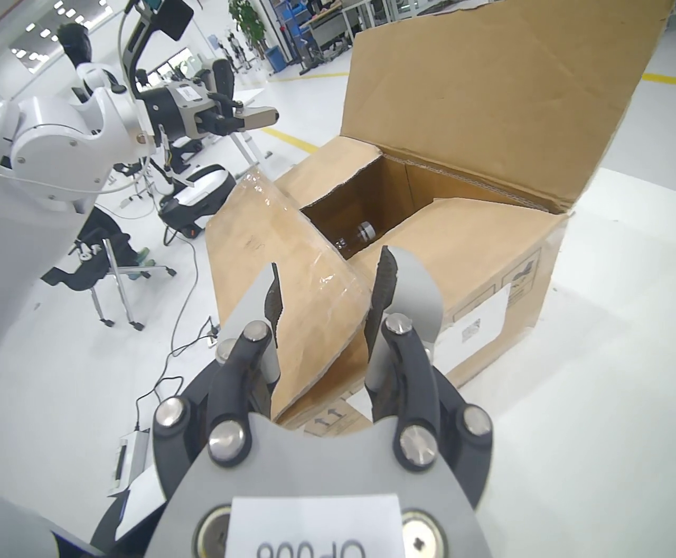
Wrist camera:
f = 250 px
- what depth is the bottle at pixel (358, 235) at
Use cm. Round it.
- Looks like 39 cm.
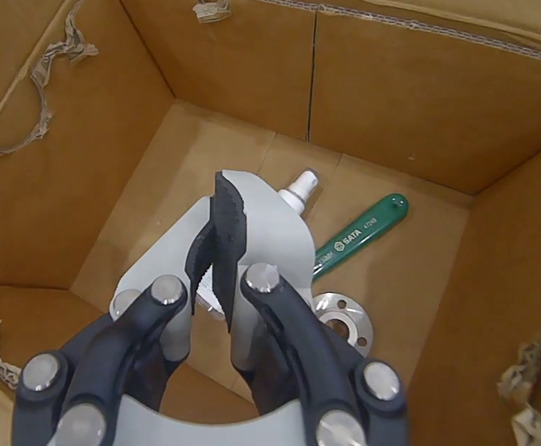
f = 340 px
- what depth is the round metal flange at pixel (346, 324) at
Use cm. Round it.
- Looks like 27 cm.
